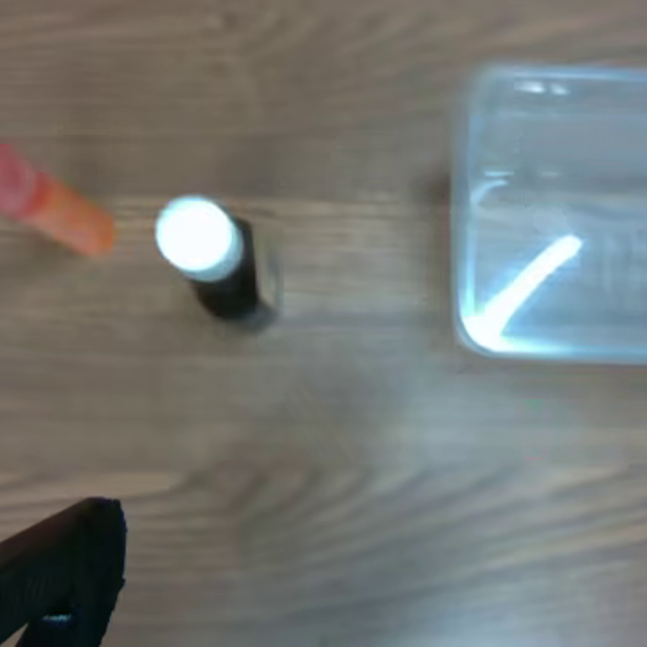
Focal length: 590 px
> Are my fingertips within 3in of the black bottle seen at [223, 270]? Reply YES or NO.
NO
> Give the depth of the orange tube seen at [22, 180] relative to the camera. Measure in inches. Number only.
9.9
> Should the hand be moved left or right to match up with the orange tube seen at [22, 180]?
left
